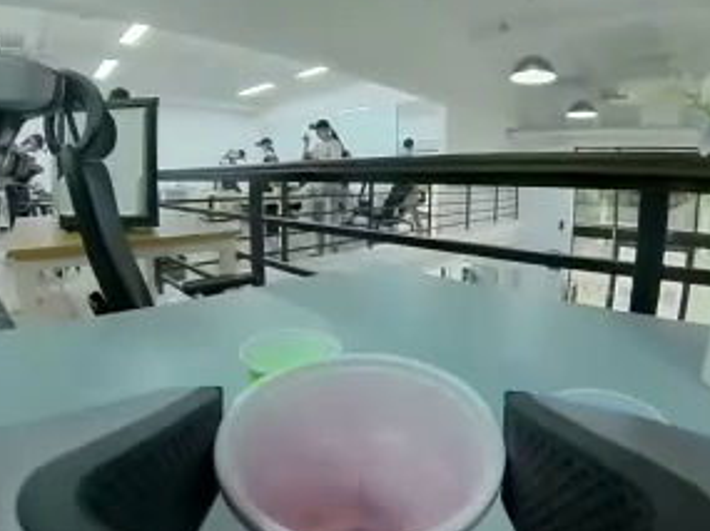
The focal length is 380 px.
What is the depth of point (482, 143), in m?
6.514
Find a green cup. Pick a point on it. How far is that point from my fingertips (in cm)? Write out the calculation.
Where the fingertips would meet: at (338, 398), depth ≈ 10.7 cm
Green cup: at (292, 352), depth ≈ 27.5 cm
Ahead = object depth - fingertip depth = 27.5 - 10.7 = 16.8 cm
Right of the fingertips ≈ -4.5 cm
Down from the fingertips ≈ 4.7 cm
Total distance = √(ahead² + right² + down²) = √(16.8² + (-4.5)² + 4.7²) = 18.0 cm
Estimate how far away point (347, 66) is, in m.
4.414
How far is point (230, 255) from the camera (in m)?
1.393
